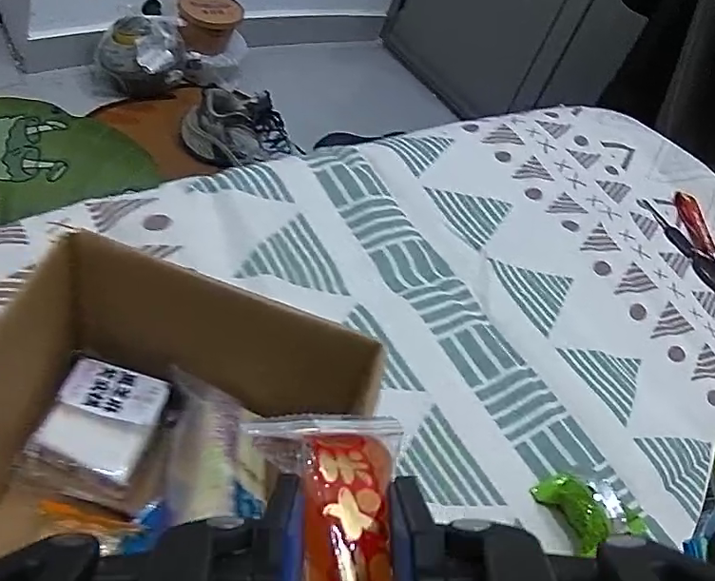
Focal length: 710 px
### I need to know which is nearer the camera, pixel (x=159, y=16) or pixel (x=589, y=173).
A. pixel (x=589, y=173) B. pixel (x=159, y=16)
A. pixel (x=589, y=173)

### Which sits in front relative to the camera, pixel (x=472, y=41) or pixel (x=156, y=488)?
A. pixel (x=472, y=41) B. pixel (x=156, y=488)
B. pixel (x=156, y=488)

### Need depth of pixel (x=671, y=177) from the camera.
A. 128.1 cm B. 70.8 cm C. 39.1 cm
B. 70.8 cm

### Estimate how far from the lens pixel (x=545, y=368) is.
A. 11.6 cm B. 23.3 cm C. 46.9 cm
C. 46.9 cm

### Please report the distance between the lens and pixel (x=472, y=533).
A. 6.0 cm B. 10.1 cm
B. 10.1 cm

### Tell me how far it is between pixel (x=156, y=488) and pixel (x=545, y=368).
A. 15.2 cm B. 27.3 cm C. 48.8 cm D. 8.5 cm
B. 27.3 cm

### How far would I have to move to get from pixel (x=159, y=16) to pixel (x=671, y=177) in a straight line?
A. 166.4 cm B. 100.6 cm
B. 100.6 cm

